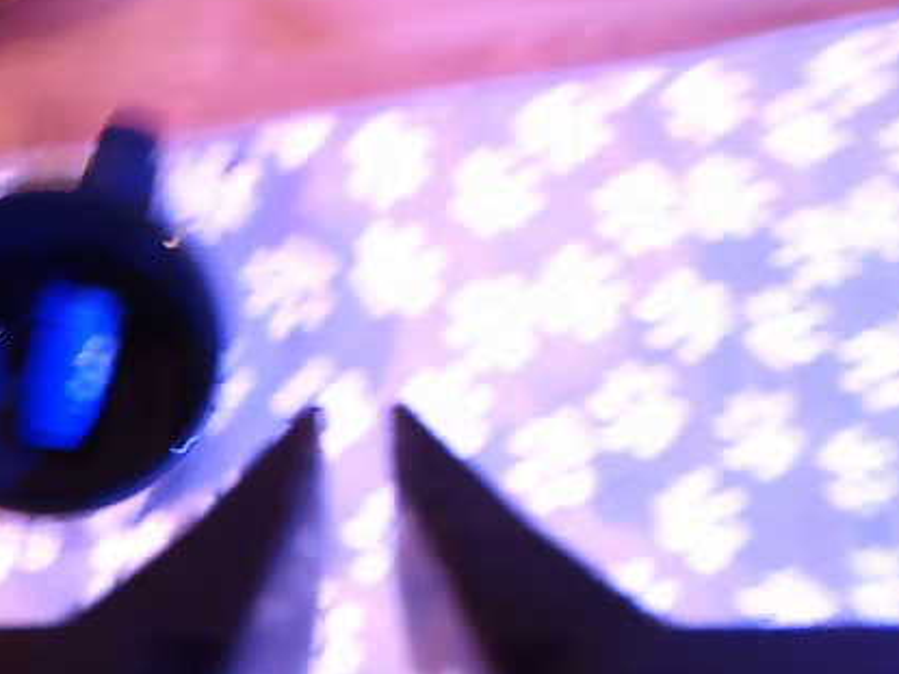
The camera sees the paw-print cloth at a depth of 37.1 cm.
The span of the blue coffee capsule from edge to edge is 2.4 cm.
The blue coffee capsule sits 28.3 cm from the camera.
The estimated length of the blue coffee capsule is 4.6 cm.
